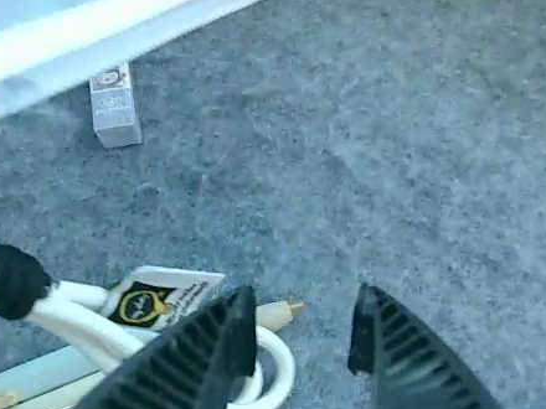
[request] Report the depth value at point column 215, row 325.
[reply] Around 4.5 in
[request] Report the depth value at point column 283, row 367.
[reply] Around 7.4 in
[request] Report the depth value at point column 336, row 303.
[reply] Around 7.9 in
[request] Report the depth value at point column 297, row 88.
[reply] Around 9.3 in
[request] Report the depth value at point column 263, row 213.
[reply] Around 8.4 in
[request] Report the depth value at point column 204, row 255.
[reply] Around 8.2 in
